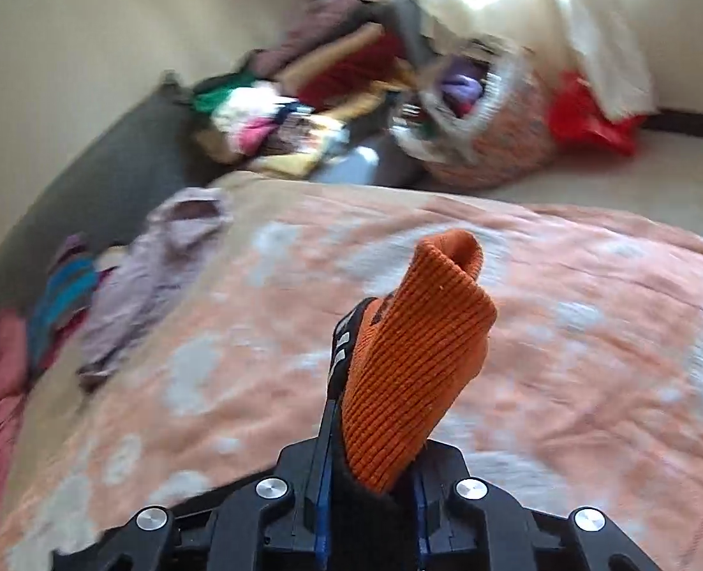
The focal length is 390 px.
**From the camera's point of view, which is nearer: the point at (x=464, y=28) or the point at (x=592, y=492)? Reply in plain English.**
Of the two, the point at (x=464, y=28) and the point at (x=592, y=492), the one nearest the camera is the point at (x=592, y=492).

**Based on this photo, what's the distance between the point at (x=193, y=26) and the point at (x=592, y=492)? Reply in plain English.**
The straight-line distance between the point at (x=193, y=26) and the point at (x=592, y=492) is 97.6 in.

**For the point at (x=541, y=234) and the point at (x=150, y=241), which is farther from the camera? Reply in plain English.**
Of the point at (x=541, y=234) and the point at (x=150, y=241), the one farther from the camera is the point at (x=150, y=241).

**Please report the distance between the lens and the point at (x=408, y=317). Reply in plain English.**
Relative to the camera, the point at (x=408, y=317) sits at a depth of 3.5 in.

**Could you estimate how far the point at (x=193, y=26) is from the camera? Reply in plain English.**
The z-distance from the camera to the point at (x=193, y=26) is 68.8 in.

**Checking: how far is the point at (x=210, y=222) from my camera right now? Reply in plain English.**
The depth at the point at (x=210, y=222) is 28.5 in.

**Give me the direct distance from the point at (x=150, y=241) to the point at (x=541, y=234). Reply in plain English.**
A string stretched from the point at (x=150, y=241) to the point at (x=541, y=234) would measure 29.6 in.

